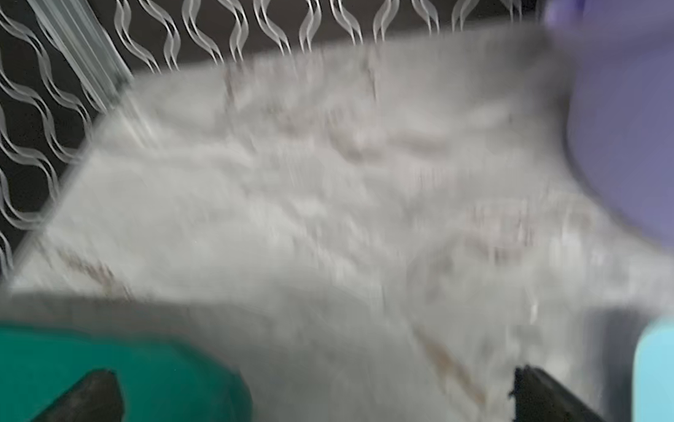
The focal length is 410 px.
**Question:** At what distance from the camera does pixel <469, 139> appear? Tell me briefly.
**Answer:** Approximately 11.8 inches.

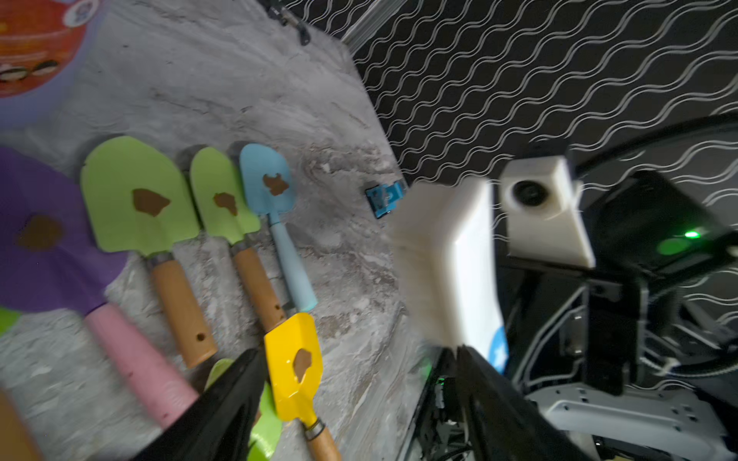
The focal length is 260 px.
**Question:** At what distance from the camera does pixel <411, 425> appear? Tell me briefly.
**Answer:** Approximately 15.7 inches.

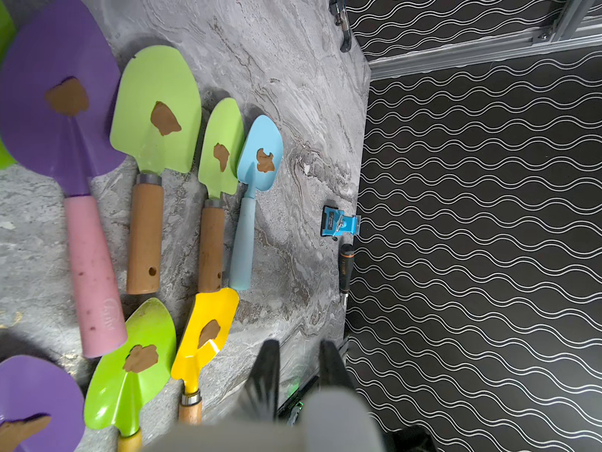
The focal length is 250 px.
**Question:** At what distance from the camera does pixel <23, 401> appear? Tell me briefly.
**Answer:** Approximately 6.5 inches.

